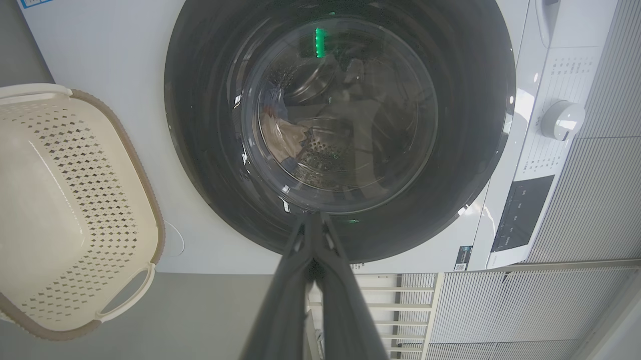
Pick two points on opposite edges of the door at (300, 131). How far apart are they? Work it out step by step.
Actual span ~ 47.6 cm
Opposite edges: (170, 131), (501, 131)
Span in the image = 501 - 170 = 331 px
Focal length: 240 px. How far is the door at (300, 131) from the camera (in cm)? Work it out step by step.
Distance = focal length * actual span / span in the image = 240 * 47.6 / 331 = 34.5 cm
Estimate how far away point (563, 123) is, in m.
0.353
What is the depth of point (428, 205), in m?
0.403
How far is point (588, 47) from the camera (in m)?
0.320
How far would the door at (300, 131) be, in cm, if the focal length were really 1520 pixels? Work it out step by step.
Distance = focal length * actual span / span in the image = 1520 * 47.6 / 331 = 218.6 cm
